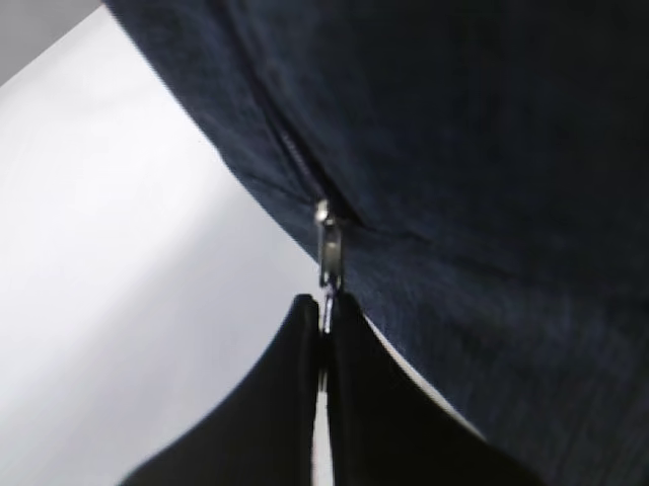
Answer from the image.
> Quick check: how far is pixel (86, 458) from pixel (307, 318) in millimeters? Answer in JSON.
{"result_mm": 163}
> Quick check: how far is pixel (112, 443) from pixel (217, 309) in millimeters? Answer in JSON.
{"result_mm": 69}
> Quick check: how far is pixel (235, 321) from pixel (64, 395) in millimeters? Answer in JSON.
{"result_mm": 93}
> What's the z-distance of pixel (86, 458) from the camera in millimeters? Answer in JSON.
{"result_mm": 210}
> Quick one: depth of pixel (235, 321) in millimeters? Answer in JSON.
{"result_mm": 221}
> Depth of pixel (217, 309) from the viewer in millimeters? Answer in JSON.
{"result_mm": 230}
